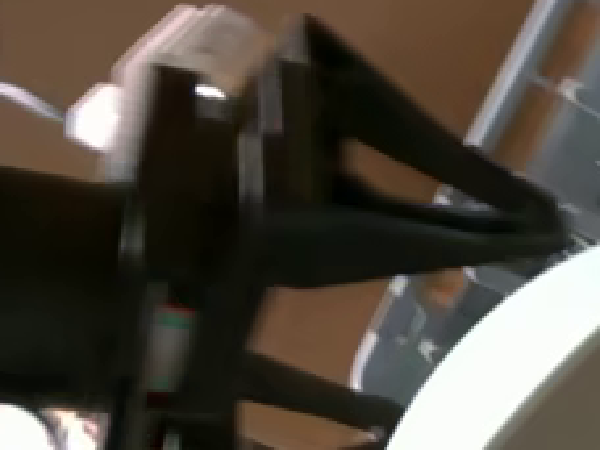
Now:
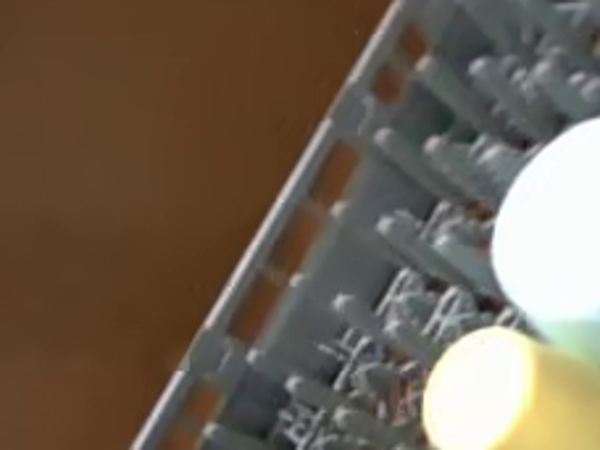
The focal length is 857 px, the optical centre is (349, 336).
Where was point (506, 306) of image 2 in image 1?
out of view
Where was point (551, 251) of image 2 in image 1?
out of view
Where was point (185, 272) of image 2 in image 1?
[448, 93]
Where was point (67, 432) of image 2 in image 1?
hidden
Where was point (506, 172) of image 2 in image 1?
out of view
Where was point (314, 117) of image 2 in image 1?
out of view
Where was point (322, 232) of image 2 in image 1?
out of view
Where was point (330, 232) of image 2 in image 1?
out of view
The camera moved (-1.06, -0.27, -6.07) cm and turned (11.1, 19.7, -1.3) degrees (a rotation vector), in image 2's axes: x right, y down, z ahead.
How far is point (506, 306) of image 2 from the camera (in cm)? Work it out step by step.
In image 1: out of view, so can't triangulate
Depth ≈ 49.9 cm
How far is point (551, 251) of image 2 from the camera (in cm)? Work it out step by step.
In image 1: out of view, so can't triangulate
Depth ≈ 37.9 cm
